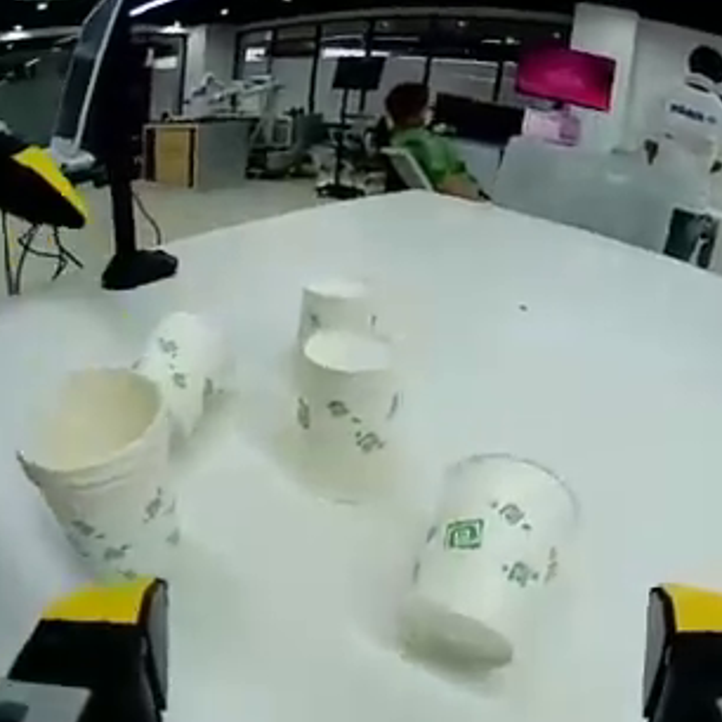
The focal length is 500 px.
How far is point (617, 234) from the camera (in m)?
1.082
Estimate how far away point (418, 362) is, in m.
0.450
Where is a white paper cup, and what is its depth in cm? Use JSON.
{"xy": [182, 357], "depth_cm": 30.0}
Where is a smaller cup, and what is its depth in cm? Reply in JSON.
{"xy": [336, 303], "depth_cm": 34.6}
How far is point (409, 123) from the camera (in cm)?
211.6
